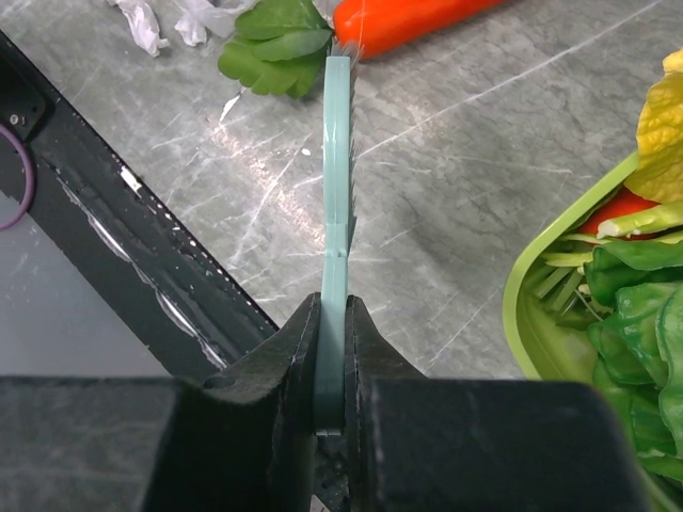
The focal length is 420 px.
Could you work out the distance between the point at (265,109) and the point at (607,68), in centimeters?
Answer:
Looks like 27.6 centimeters.
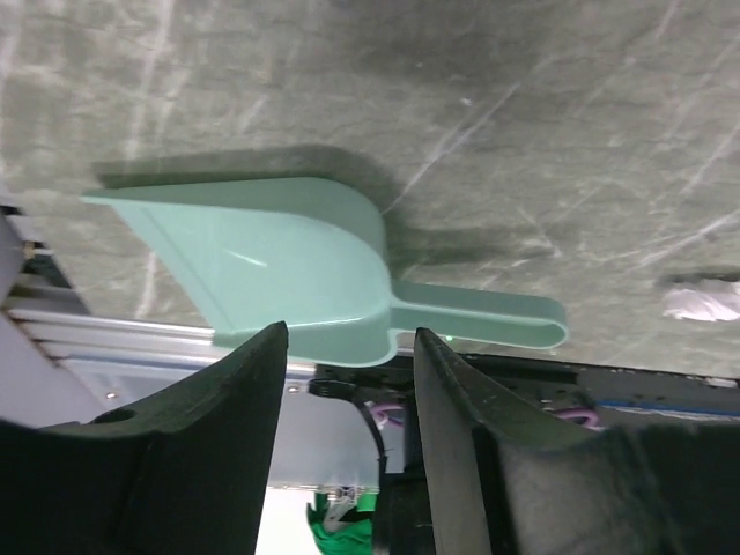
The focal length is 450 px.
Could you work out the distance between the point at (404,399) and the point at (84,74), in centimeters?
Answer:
Looks like 28.7 centimeters.
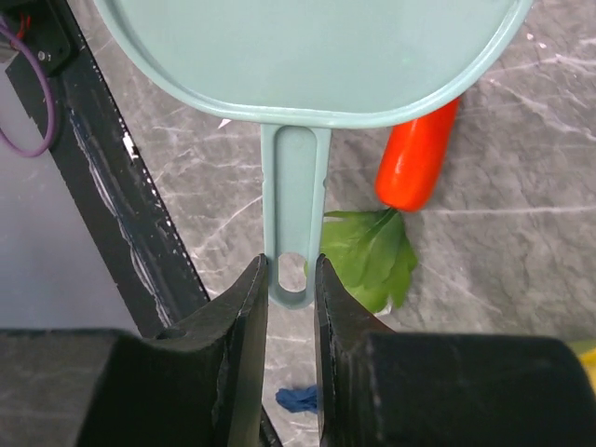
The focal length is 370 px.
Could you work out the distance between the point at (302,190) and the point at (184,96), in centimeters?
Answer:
Looks like 4.8 centimeters.
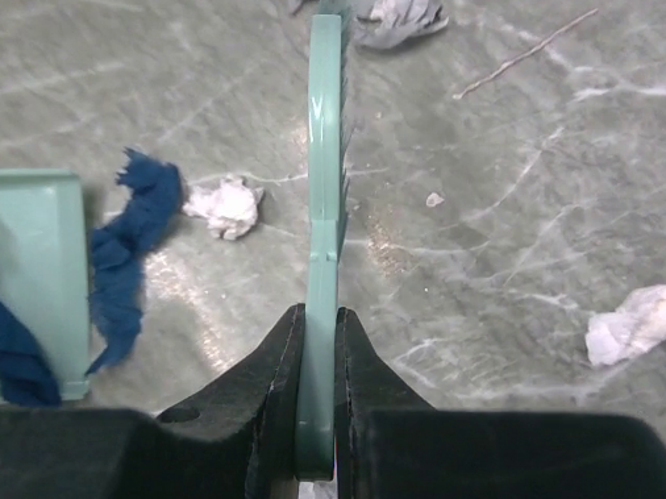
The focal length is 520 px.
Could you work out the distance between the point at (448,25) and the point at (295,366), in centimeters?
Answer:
Looks like 29.4 centimeters.
